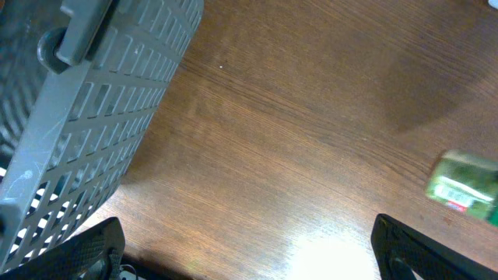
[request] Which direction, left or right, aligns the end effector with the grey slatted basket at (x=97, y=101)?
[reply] Left
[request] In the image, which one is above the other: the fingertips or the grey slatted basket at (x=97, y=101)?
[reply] The grey slatted basket at (x=97, y=101)
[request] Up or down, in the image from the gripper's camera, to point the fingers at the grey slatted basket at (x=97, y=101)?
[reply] Up
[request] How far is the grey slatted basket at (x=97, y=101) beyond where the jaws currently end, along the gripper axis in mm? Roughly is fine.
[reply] 105 mm
